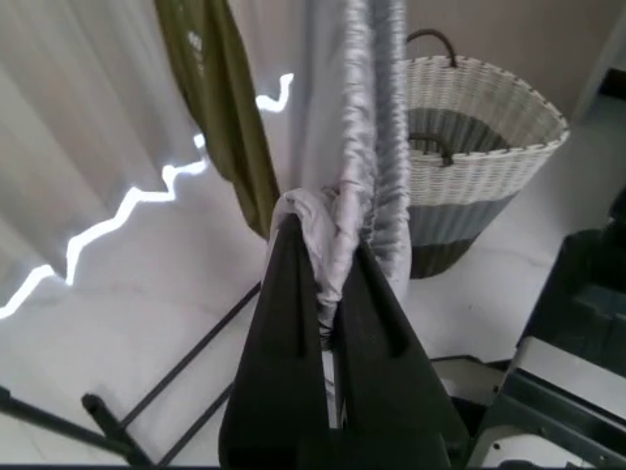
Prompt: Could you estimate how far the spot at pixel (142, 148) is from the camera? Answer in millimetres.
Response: 1286 millimetres.

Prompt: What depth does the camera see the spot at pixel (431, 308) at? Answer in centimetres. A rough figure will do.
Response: 113 centimetres.

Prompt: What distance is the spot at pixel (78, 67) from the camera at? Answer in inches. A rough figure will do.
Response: 41 inches.

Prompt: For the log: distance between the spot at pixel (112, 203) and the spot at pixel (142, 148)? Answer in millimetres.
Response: 202 millimetres.

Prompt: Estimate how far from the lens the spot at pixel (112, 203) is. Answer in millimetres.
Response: 1309 millimetres.

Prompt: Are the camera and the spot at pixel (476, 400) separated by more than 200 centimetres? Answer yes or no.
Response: No.

